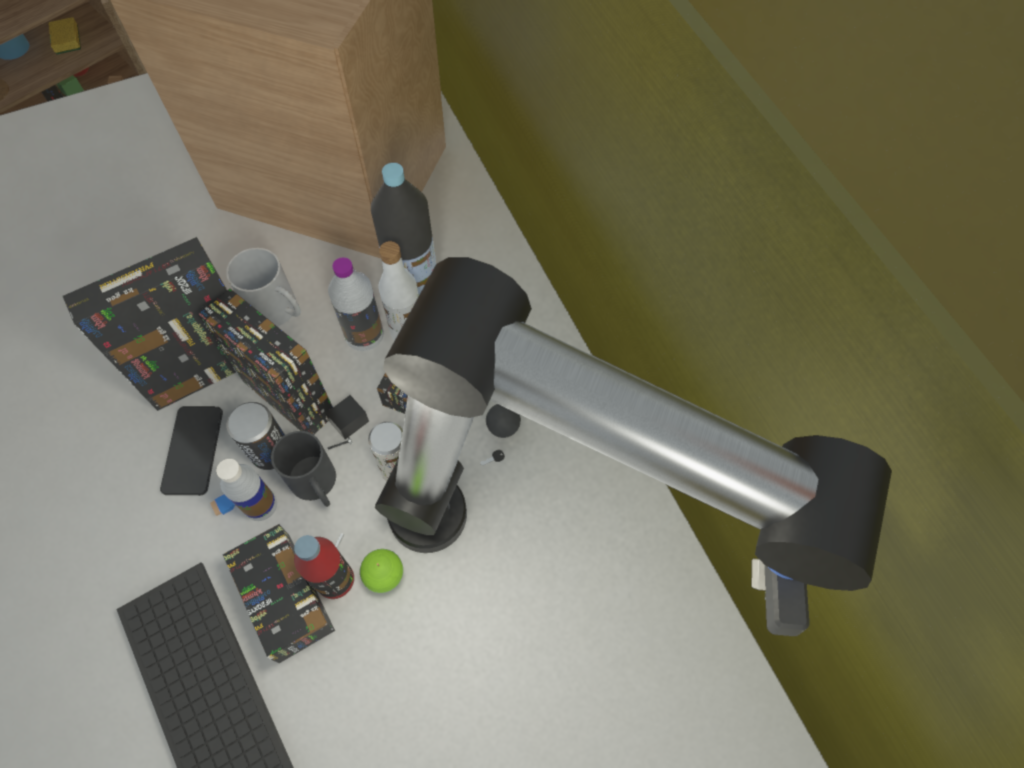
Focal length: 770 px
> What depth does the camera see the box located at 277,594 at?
1.08 m
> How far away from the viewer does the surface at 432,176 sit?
1.51 m
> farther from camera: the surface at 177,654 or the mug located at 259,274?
the mug located at 259,274
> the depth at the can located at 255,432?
1.12 m
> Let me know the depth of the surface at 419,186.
1.46 m
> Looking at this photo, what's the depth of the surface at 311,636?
1.07 m
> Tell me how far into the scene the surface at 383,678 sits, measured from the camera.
1.09 m
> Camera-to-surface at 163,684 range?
1.07 m
